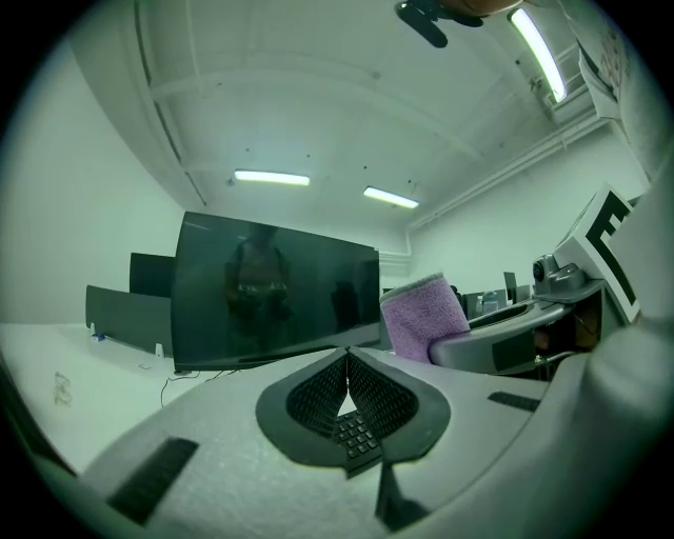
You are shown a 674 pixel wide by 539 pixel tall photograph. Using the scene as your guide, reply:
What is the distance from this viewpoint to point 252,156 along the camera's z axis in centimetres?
228.6

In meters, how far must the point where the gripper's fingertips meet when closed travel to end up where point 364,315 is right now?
0.44

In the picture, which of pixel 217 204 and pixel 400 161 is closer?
pixel 400 161

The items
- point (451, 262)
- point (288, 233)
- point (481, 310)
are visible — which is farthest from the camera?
point (451, 262)

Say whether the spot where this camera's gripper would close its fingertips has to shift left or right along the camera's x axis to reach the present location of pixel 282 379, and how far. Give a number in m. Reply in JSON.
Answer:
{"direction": "left", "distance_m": 0.036}

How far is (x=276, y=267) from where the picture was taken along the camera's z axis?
0.39 m

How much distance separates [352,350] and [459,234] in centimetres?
380.9

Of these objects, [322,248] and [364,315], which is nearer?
[322,248]

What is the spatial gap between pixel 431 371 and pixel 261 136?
10.461 ft

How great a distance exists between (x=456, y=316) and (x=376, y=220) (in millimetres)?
4328

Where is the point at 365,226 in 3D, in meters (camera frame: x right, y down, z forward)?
(0.606, -1.101, 4.040)

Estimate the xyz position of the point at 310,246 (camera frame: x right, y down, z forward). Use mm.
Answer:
(-94, -64, 452)

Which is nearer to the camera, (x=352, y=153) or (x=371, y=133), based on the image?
(x=371, y=133)

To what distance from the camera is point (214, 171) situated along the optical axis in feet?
7.73

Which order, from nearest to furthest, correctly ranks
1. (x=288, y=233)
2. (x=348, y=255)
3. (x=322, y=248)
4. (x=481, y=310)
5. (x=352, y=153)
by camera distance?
1. (x=288, y=233)
2. (x=322, y=248)
3. (x=348, y=255)
4. (x=481, y=310)
5. (x=352, y=153)

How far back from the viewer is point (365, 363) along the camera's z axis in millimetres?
86

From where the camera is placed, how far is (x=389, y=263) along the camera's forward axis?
4.11 m

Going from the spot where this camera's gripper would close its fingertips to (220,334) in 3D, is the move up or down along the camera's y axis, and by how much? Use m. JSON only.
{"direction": "down", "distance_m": 0.095}

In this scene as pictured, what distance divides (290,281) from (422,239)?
408.7 centimetres

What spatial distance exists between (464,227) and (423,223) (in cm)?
109.3

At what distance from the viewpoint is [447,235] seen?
10.410 ft

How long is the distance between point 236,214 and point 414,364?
4.20 metres

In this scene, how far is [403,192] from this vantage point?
3.35 meters

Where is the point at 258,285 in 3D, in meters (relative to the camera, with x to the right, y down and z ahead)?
(-0.205, 0.041, 0.360)

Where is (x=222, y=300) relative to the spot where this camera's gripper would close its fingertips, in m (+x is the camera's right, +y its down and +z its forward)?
(-0.281, 0.019, 0.198)

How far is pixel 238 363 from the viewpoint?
0.30 metres

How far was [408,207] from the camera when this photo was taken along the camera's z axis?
12.654 feet
